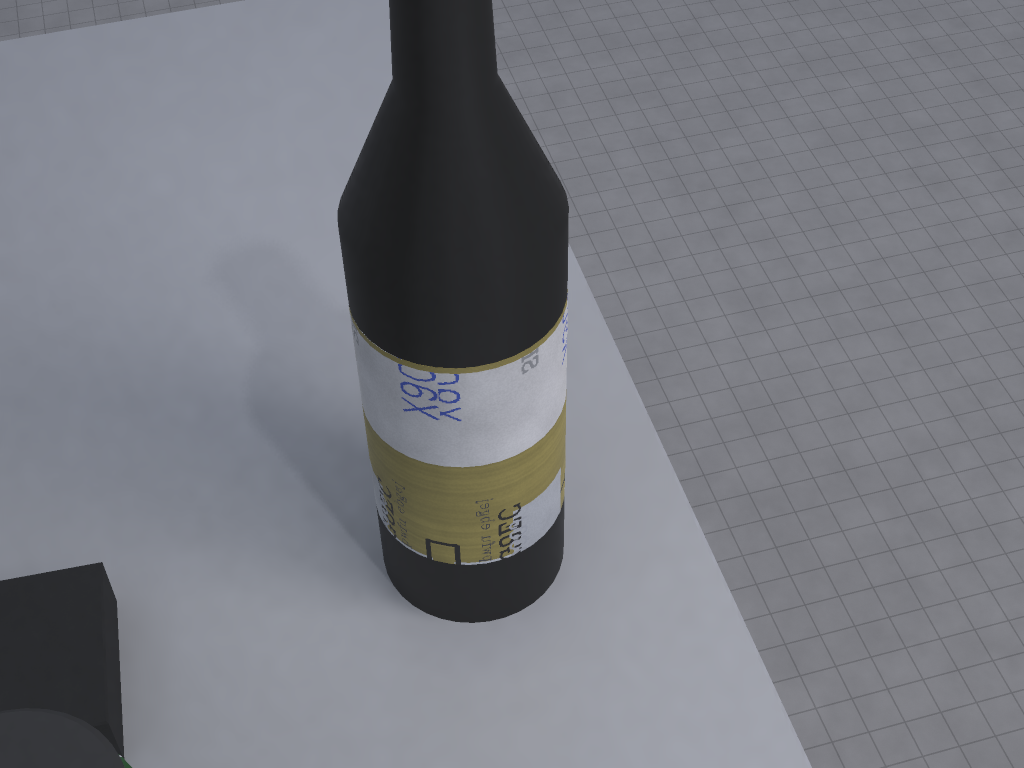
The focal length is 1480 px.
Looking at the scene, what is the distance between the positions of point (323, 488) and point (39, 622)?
0.134 m

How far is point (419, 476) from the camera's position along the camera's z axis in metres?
0.534

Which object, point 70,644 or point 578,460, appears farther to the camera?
point 578,460

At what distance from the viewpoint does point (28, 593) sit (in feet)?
1.889

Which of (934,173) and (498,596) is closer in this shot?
(498,596)

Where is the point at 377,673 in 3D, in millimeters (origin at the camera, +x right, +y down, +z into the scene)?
(-53, 114, 582)

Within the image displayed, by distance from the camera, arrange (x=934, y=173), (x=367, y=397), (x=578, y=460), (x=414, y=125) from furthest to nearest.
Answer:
(x=934, y=173)
(x=578, y=460)
(x=367, y=397)
(x=414, y=125)

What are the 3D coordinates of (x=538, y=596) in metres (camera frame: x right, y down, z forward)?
(0.011, 0.087, 0.603)

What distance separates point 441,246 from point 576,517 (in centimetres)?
20.9

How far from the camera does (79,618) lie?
56.7cm

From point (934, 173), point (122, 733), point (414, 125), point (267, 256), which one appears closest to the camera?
point (414, 125)

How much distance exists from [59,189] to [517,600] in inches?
14.30

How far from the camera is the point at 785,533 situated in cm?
149.5

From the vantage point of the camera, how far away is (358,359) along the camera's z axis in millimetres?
518

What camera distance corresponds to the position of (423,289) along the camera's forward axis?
1.515 ft

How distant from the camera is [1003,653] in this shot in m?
1.396

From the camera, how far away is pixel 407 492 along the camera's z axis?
54.5 cm

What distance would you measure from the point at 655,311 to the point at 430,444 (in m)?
1.217

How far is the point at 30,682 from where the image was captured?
21.60 inches

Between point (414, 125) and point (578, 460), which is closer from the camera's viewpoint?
point (414, 125)

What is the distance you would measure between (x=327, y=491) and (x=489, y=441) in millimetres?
150

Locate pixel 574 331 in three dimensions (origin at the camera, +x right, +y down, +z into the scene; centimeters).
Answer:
(3.0, -2.5, 70.8)

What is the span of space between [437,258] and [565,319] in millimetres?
71
